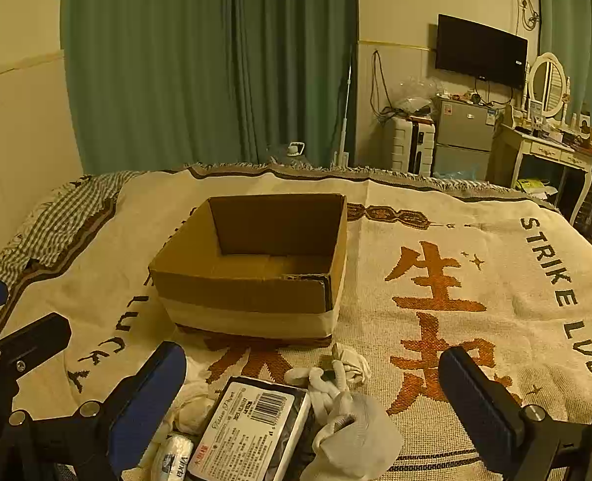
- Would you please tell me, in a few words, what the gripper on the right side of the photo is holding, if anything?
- Nothing, it's empty
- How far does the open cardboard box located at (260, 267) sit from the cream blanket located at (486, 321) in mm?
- 351 mm
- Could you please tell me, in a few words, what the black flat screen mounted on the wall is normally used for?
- Watching TV or videos
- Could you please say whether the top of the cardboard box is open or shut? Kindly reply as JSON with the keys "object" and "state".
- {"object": "cardboard box", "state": "open"}
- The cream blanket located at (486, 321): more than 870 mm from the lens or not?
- no
